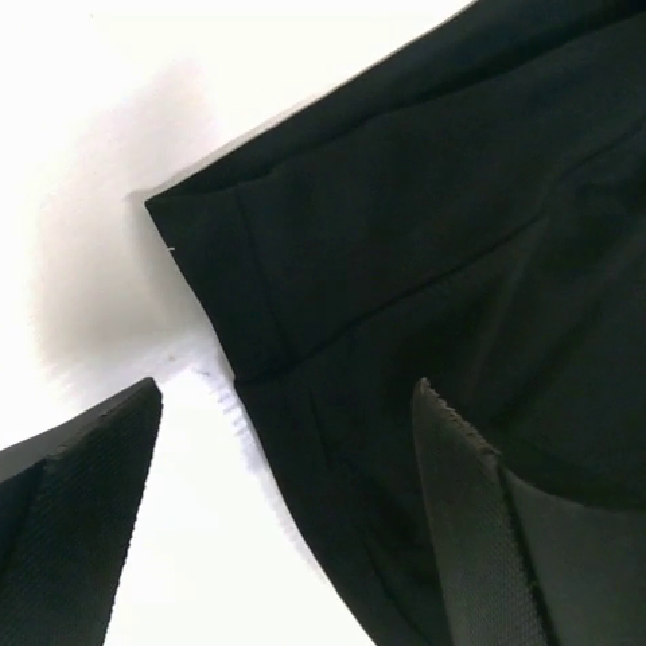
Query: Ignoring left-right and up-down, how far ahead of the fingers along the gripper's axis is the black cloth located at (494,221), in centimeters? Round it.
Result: 7
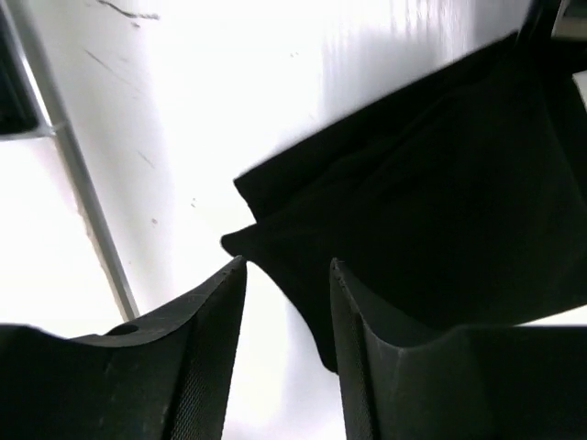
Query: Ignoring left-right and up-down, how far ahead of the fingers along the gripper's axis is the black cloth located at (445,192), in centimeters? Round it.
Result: 6
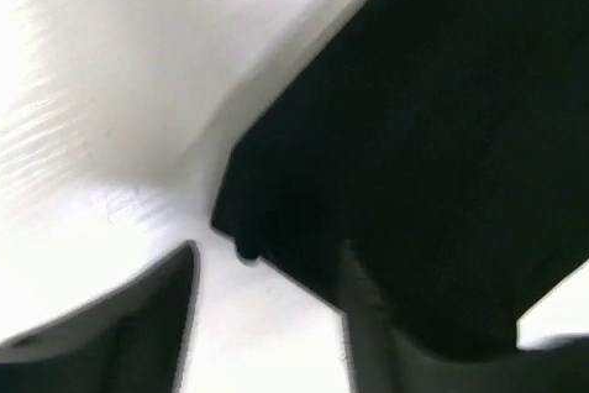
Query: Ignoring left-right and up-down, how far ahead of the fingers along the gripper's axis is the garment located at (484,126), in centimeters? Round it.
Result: 5
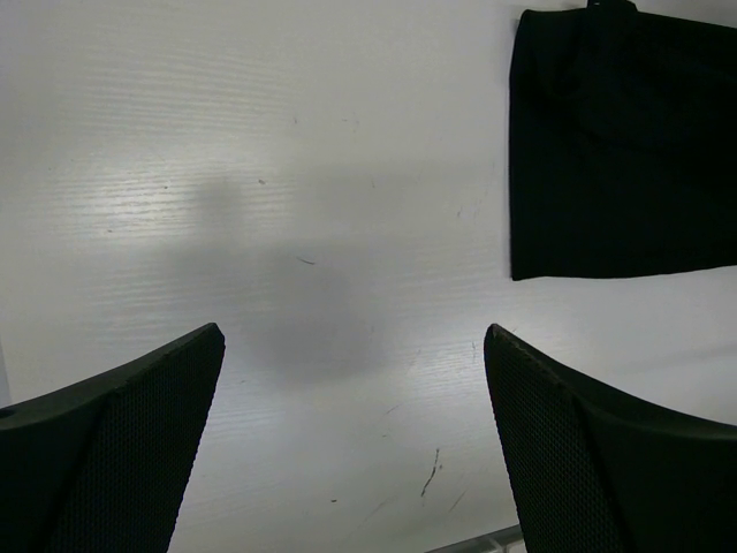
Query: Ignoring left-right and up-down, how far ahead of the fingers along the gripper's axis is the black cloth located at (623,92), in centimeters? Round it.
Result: 25
